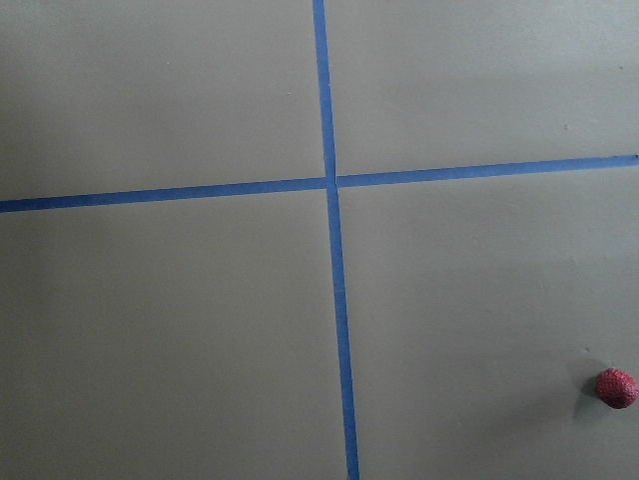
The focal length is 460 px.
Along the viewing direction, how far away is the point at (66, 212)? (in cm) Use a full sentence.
From the viewpoint of this photo, the point at (66, 212) is 39.7 cm away.
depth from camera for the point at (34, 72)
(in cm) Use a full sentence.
The camera depth at the point at (34, 72) is 39.9 cm.
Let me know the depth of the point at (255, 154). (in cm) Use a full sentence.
The camera is separated from the point at (255, 154) by 39.8 cm.
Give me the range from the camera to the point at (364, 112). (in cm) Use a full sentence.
Relative to the camera, the point at (364, 112) sits at a depth of 39.9 cm.
